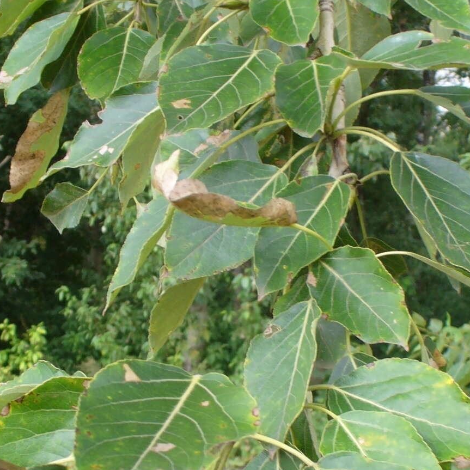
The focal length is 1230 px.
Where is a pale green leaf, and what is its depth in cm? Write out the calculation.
Pixel: (154, 426)
Endpoints: (75, 448), (248, 397)
Apparent size = sqrt((248 - 75)^2 + (448 - 397)^2) = 180 px
Actual size ≈ 9.2 cm
Distance from the camera = focal length * actual size / apparent size = 1230 * 9.2 / 180 = 62.9 cm
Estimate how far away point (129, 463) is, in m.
0.612
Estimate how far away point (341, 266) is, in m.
0.846
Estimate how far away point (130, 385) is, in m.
0.654
